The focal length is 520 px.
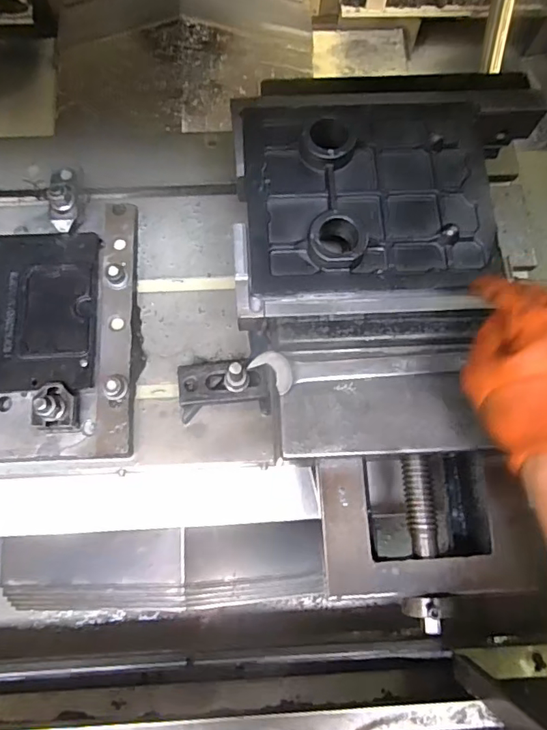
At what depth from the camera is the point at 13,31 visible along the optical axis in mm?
1251

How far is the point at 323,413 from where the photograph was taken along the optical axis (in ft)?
1.67

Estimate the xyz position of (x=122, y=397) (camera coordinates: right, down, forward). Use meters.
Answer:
(-0.194, 0.042, 0.667)

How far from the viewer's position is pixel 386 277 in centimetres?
51.7

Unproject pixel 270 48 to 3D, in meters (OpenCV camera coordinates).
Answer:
(-0.007, -0.770, 1.265)

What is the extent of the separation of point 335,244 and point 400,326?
0.10 metres

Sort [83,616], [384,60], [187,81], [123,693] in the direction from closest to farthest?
1. [123,693]
2. [83,616]
3. [187,81]
4. [384,60]

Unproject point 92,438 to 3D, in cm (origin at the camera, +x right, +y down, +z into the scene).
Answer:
(-22.7, 9.2, 65.1)

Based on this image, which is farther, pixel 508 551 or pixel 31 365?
pixel 31 365

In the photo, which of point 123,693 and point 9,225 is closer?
point 9,225

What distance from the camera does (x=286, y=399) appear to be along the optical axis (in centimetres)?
50.7

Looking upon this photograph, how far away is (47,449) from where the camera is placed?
64.0 cm

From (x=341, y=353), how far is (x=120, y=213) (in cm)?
40.8

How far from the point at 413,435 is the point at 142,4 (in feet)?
4.08

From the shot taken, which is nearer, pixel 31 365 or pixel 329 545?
pixel 329 545

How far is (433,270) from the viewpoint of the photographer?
519mm

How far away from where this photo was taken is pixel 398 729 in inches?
30.14

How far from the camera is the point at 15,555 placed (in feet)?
3.06

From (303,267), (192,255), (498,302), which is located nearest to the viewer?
(498,302)

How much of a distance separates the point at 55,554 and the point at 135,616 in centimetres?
21.9

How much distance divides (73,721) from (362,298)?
835 mm

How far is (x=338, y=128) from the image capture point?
52.9 centimetres

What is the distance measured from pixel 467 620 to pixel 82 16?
1.52 meters
